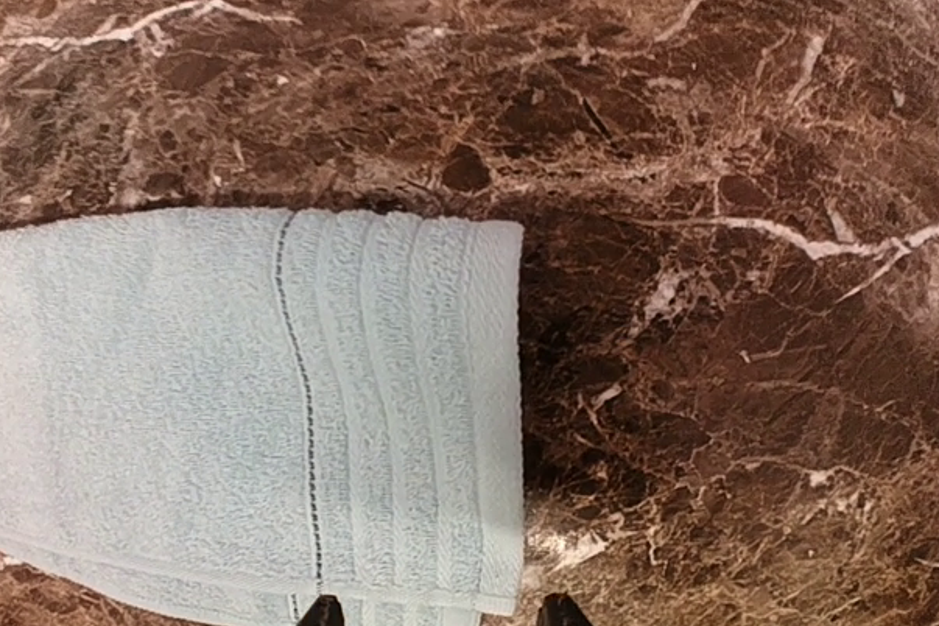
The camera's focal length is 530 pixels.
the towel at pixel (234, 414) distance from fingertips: 11.5 centimetres
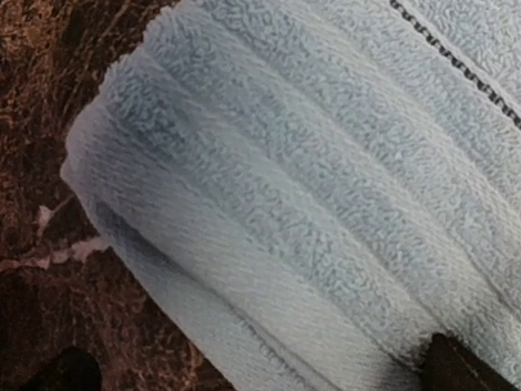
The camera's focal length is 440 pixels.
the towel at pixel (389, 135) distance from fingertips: 6.1 centimetres
